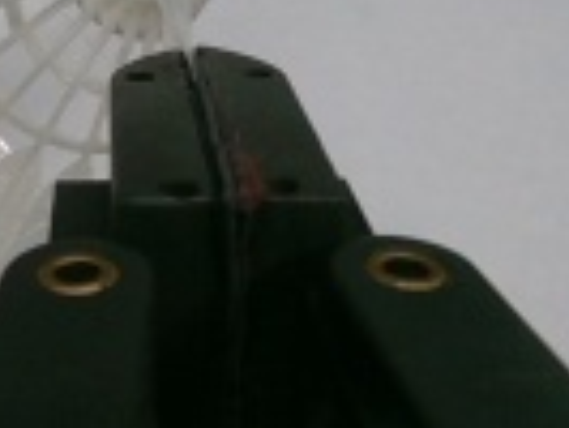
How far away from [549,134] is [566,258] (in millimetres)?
42

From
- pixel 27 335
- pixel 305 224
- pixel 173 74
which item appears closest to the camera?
pixel 27 335

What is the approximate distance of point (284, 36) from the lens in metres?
0.30

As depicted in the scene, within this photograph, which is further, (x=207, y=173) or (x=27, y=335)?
(x=207, y=173)

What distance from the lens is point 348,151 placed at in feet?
0.94

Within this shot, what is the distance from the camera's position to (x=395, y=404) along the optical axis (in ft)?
0.23

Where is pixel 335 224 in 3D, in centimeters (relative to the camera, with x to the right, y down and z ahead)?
(0.5, 0.1, 9.2)

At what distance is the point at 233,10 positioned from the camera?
0.30 meters

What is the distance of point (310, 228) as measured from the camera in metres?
0.09

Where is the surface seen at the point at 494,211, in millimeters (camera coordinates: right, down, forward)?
(62, -1, 294)

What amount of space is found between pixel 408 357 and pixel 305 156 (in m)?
0.03

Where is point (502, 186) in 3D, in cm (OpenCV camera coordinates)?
(6.5, -0.9, 29.8)

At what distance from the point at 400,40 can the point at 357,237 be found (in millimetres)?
233

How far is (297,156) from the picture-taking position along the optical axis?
0.328ft

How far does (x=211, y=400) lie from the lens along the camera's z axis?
0.09 m

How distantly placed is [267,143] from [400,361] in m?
0.04

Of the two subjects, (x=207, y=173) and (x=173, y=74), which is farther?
(x=173, y=74)

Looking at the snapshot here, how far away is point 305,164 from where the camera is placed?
9.8cm

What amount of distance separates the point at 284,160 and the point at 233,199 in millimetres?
10

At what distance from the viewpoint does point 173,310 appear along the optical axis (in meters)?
0.09

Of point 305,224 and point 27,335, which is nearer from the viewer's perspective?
point 27,335

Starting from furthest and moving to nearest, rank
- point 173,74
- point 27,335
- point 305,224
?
point 173,74
point 305,224
point 27,335
